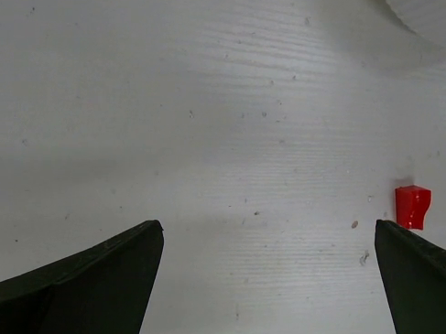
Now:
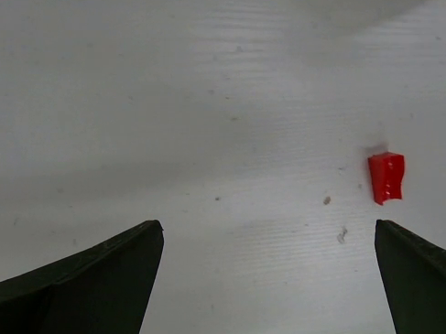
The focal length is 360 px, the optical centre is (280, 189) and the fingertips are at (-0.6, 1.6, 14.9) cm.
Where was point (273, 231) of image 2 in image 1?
[302, 249]
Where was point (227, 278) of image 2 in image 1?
[255, 289]
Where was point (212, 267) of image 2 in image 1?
[242, 277]
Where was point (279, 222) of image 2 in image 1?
[309, 241]
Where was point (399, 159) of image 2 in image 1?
[426, 193]
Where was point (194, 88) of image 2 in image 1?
[250, 109]
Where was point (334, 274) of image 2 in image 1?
[353, 293]
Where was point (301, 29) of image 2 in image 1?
[351, 66]
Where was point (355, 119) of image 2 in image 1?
[389, 152]
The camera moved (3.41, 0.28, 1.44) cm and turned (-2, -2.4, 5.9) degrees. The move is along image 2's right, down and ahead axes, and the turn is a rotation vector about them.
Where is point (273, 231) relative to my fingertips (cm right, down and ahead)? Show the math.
Same point in image 1: (302, 249)
Lens distortion: small
With the camera's turn undone = (302, 249) rotated by (2, 2.4, -5.9) degrees = (322, 233)
Disparity in x = 322 - 273 = 49 px
Pixels from centre = 322 - 280 = 42 px
Depth = (focal length * move right - pixels from centre * move ahead) / disparity = (360 * 3.41 - 42 * 1.44) / 49 = (1227.6 - 60.48) / 49 = 1167.12 / 49 = 23.8 cm
Right of the camera = (x - centre x) * depth / focal length = (273 - 280) * 23.8 / 360 = -0.5 cm
Down from the camera = (y - centre y) * depth / focal length = (231 - 189) * 23.8 / 360 = 2.8 cm
From the fingertips = (right, down, depth) - fingertips = (-0.5, 2.8, 23.8) - (-0.6, 1.6, 14.9) = (0.1, 1.2, 8.9) cm
Between the fingers? no
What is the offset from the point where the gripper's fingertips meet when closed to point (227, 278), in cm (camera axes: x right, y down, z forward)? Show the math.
Same point in image 1: (255, 289)
Lens distortion: small
With the camera's turn undone = (255, 289) rotated by (2, 2.4, -5.9) degrees = (280, 277)
Disparity in x = 280 - 227 = 53 px
Pixels from centre = 280 - 280 = 0 px
Depth = (focal length * move right - pixels from centre * move ahead) / disparity = (360 * 3.41 - 0 * 1.44) / 53 = (1227.6 - 0) / 53 = 1227.6 / 53 = 23.2 cm
Right of the camera = (x - centre x) * depth / focal length = (227 - 280) * 23.2 / 360 = -3.4 cm
Down from the camera = (y - centre y) * depth / focal length = (278 - 189) * 23.2 / 360 = 5.7 cm
From the fingertips = (right, down, depth) - fingertips = (-3.4, 5.7, 23.2) - (-0.6, 1.6, 14.9) = (-2.8, 4.1, 8.3) cm
Between the fingers? no
